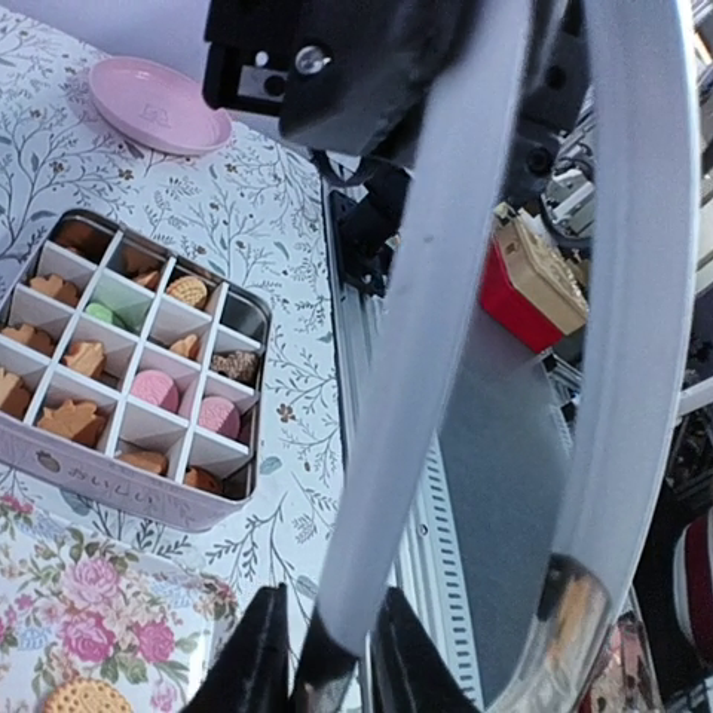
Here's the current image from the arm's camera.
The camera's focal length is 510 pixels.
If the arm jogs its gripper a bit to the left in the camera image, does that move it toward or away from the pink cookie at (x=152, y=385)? toward
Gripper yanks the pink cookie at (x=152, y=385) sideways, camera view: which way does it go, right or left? right
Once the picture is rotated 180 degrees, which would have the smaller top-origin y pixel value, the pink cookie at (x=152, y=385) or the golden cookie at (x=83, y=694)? the golden cookie
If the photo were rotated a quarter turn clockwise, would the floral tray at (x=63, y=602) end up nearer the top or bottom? top
